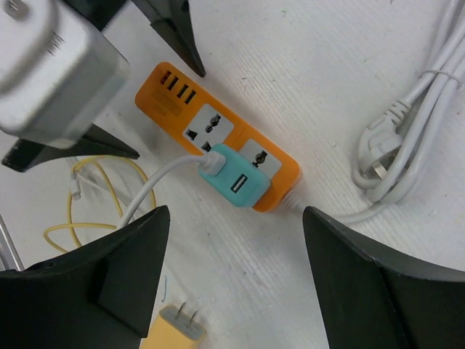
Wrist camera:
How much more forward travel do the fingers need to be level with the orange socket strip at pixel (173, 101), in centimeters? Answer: Close to 12.5 cm.
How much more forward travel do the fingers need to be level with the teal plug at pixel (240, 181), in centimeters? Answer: Close to 4.2 cm.
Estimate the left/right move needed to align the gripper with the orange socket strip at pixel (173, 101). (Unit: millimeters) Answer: Should be 55 mm to the left.
